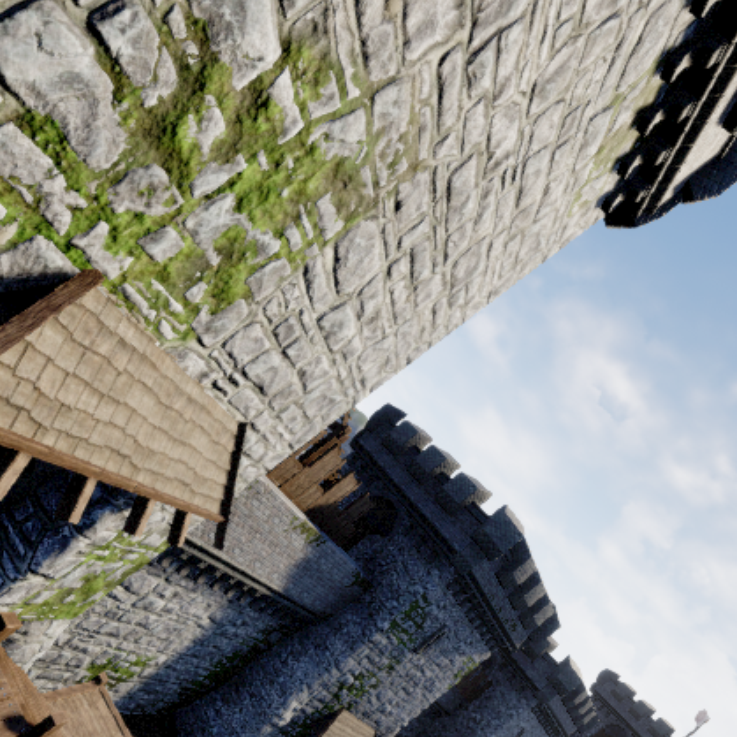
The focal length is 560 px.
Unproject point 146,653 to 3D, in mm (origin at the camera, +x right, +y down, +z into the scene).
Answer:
(-7598, 9779, 18050)

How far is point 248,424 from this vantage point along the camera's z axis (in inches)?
350

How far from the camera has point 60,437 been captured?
4.99 meters

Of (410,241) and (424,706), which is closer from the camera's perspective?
(410,241)

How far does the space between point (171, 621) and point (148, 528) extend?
34.6 feet

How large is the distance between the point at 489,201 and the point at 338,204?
311 cm

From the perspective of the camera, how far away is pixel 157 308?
568 centimetres

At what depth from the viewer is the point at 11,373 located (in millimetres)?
4328

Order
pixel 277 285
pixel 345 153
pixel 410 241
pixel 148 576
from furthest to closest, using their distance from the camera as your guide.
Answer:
pixel 148 576, pixel 410 241, pixel 277 285, pixel 345 153

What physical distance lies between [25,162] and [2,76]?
0.55 metres

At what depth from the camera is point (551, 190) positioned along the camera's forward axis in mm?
9722

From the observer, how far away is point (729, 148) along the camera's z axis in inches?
500

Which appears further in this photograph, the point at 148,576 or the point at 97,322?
the point at 148,576

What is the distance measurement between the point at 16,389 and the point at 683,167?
12218 mm

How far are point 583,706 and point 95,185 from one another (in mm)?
46328

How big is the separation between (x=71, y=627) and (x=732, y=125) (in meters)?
19.4

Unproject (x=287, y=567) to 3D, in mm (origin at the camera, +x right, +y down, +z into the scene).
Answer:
(-2866, 7049, 19005)

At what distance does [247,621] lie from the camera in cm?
2092

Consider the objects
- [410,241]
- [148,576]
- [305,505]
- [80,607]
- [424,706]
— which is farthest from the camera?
[424,706]

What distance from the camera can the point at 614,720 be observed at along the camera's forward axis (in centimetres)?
5649

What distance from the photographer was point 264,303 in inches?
268

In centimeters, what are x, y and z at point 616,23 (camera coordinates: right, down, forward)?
(295, -404, 734)

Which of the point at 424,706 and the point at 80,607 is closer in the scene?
the point at 80,607
